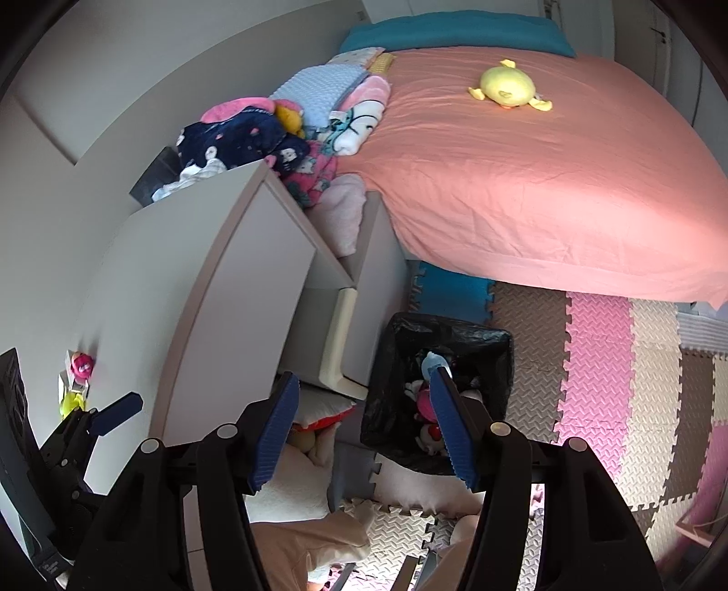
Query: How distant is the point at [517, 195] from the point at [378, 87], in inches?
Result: 24.1 in
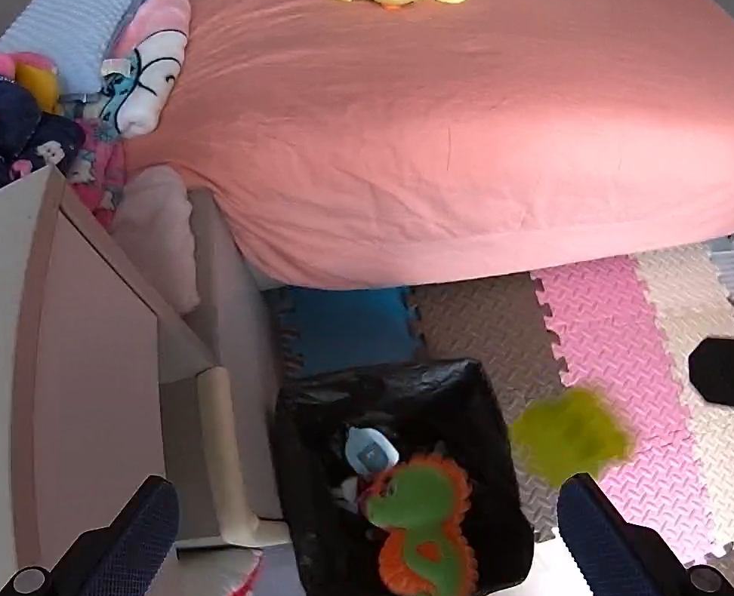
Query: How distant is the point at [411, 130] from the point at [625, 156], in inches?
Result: 15.5 in
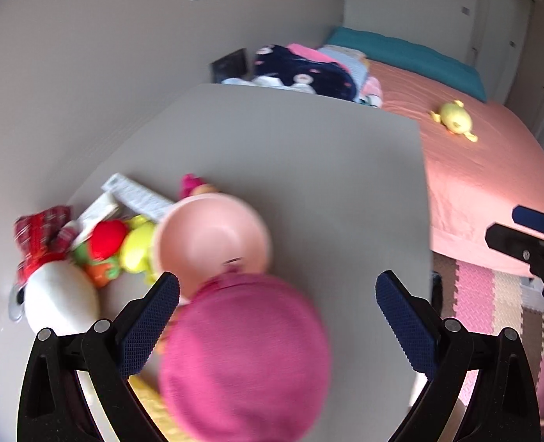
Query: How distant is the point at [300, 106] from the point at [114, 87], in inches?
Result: 13.2 in
